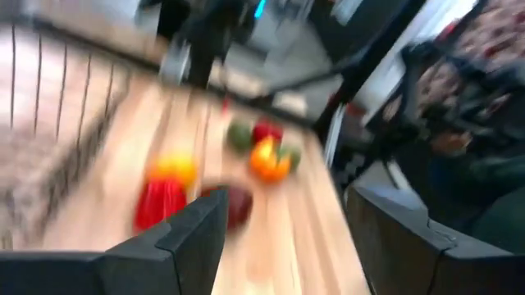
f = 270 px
gap between jaw tips and the red tomato near (162,197) in cm? Number only.
Answer: 25.5
how far r the fingers from the orange pepper near (271,164)
I need it in cm. Number only.
Answer: 39.3
